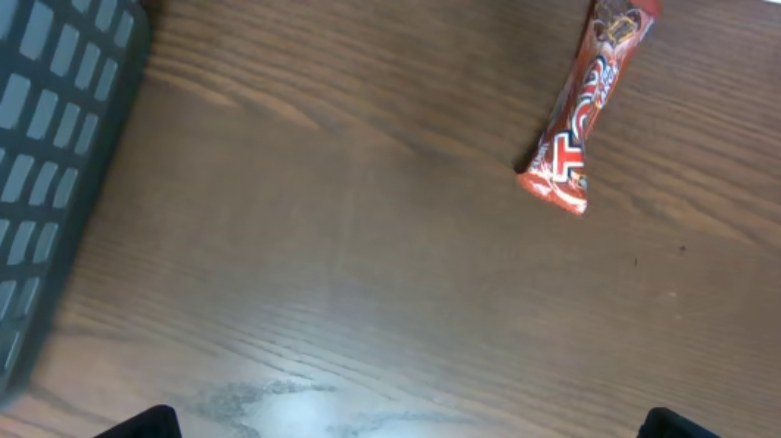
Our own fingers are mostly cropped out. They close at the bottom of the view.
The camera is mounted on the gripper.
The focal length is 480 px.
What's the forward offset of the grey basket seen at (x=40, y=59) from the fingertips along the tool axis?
18.8 cm
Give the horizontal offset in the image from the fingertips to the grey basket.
18.5 cm to the left
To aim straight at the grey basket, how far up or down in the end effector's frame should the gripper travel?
6.1 cm up
